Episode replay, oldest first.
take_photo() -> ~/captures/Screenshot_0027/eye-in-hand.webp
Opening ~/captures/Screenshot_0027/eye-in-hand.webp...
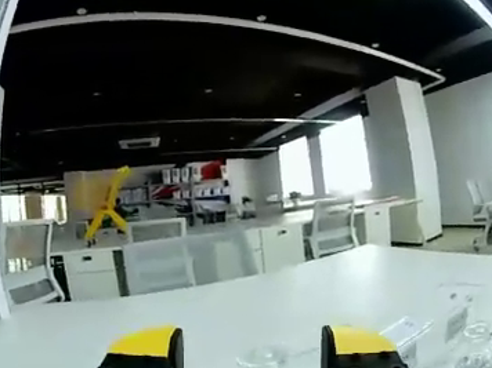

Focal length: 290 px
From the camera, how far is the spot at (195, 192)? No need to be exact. 4.7 meters
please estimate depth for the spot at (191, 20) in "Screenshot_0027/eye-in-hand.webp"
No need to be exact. 2.4 meters
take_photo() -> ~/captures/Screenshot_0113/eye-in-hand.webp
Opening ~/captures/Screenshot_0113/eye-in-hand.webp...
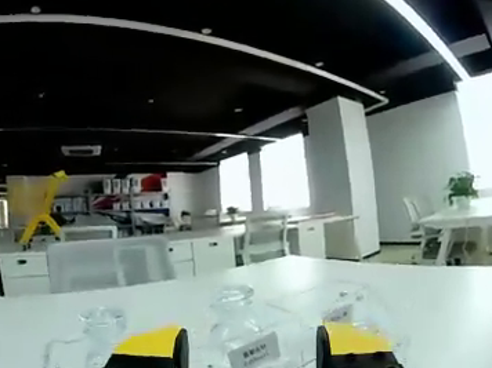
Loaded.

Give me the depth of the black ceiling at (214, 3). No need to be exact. 2.4 meters
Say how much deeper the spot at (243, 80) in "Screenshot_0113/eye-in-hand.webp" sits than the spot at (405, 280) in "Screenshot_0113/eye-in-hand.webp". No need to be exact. 3.2 meters
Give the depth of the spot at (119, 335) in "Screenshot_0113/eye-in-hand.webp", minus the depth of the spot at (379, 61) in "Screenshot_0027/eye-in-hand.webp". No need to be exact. -3.4 meters
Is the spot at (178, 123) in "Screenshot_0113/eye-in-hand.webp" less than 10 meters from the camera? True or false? true
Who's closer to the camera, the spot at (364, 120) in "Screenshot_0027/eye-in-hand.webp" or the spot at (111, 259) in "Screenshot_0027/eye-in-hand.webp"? the spot at (111, 259) in "Screenshot_0027/eye-in-hand.webp"
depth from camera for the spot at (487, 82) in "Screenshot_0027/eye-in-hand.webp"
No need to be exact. 3.4 meters
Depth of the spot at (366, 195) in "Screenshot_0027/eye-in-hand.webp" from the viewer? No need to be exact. 4.8 meters
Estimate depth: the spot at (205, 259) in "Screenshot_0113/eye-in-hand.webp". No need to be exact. 2.4 meters
